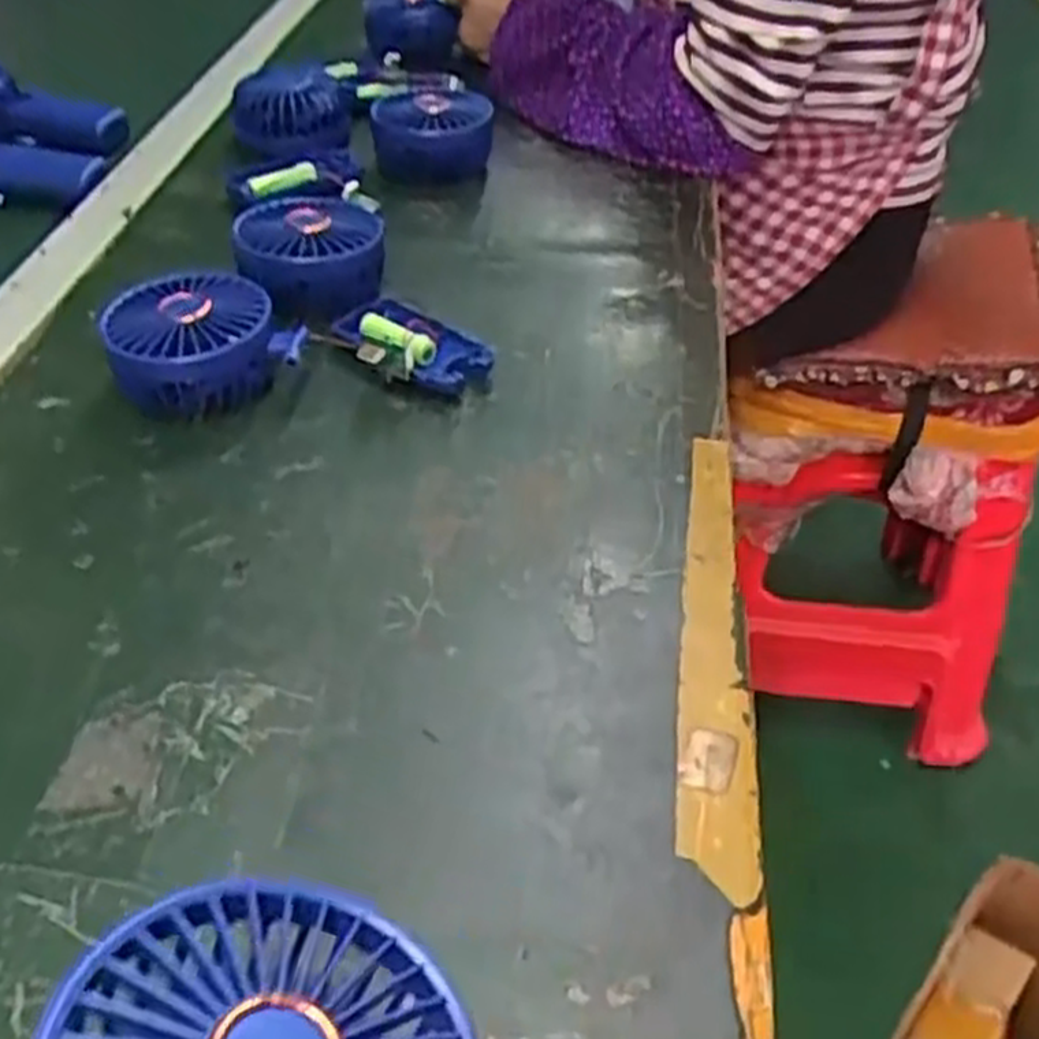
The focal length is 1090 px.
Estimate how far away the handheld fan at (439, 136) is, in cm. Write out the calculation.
Endpoints: (372, 136), (492, 136)
True span ≈ 8.5 cm
Apparent span = 492 − 372 = 120 px
Distance = focal length × true span / apparent span = 1090 × 8.5 / 120 = 77.2 cm
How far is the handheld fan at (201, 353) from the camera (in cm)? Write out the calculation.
Endpoints: (99, 333), (306, 333)
True span ≈ 10.7 cm
Apparent span = 306 − 99 = 207 px
Distance = focal length × true span / apparent span = 1090 × 10.7 / 207 = 56.3 cm
